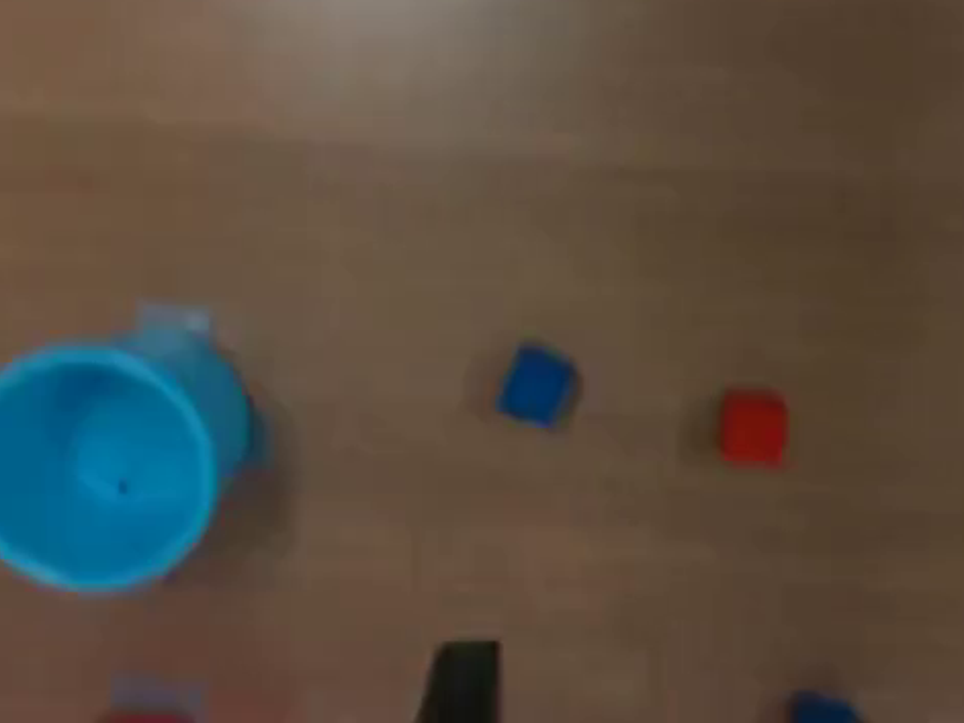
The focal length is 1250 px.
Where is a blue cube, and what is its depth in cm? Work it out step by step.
Pixel: (541, 384)
Opposite edges: (527, 420), (552, 353)
Size in pixels = √((552 − 527)² + (420 − 353)²) = 72 px
Physical size ≈ 3.0 cm
Depth = focal length × physical size / size in pixels = 1250 × 3.0 / 72 = 52.1 cm
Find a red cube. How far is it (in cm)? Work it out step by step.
Pixel: (754, 414)
Opposite edges: (753, 390), (753, 463)
Size in pixels = 463 − 390 = 73 px
Physical size ≈ 3.2 cm
Depth = focal length × physical size / size in pixels = 1250 × 3.2 / 73 = 54.8 cm
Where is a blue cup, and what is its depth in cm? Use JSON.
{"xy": [99, 451], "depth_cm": 54.9}
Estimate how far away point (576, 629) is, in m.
0.563
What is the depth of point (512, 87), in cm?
53.0
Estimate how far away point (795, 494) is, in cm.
55.2
